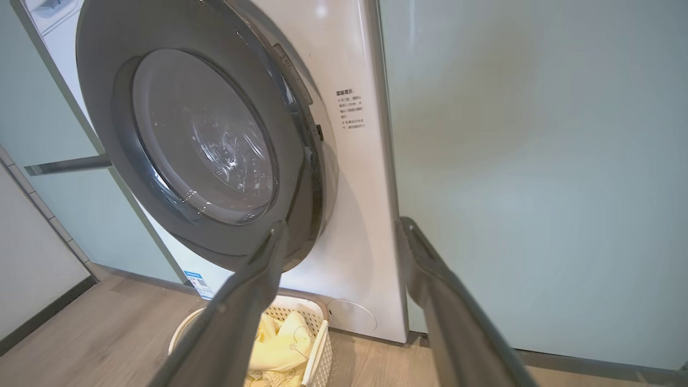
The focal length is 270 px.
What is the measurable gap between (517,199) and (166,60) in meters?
0.507

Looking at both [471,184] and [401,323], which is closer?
[471,184]

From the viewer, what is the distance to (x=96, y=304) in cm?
97.0

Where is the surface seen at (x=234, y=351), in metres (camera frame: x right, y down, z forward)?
(-0.027, 0.035, 0.065)

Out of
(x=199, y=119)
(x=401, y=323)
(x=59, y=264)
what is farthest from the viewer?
(x=59, y=264)

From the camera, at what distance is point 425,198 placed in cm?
35.9

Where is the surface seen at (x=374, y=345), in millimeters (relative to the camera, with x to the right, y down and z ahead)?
(80, 315, 613)

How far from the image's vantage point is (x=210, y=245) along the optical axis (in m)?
0.560

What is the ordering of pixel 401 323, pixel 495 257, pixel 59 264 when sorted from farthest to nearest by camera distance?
pixel 59 264
pixel 401 323
pixel 495 257

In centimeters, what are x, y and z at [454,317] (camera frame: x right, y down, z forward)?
(3.0, 2.8, 6.9)

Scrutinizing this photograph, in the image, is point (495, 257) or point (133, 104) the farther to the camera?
point (133, 104)

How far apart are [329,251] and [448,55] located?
347 mm

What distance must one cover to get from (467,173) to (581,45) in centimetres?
15.5

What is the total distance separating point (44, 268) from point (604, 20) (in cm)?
159.8

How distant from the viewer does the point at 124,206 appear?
2.227 ft

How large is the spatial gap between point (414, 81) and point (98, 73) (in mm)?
493

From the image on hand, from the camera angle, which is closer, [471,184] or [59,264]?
[471,184]

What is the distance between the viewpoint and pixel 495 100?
27.0 cm

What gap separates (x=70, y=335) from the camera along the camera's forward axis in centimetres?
85.3

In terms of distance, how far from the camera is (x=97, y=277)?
111.0 cm

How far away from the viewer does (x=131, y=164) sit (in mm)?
536

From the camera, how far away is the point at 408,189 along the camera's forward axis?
14.24 inches

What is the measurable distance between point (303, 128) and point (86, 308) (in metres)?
1.217
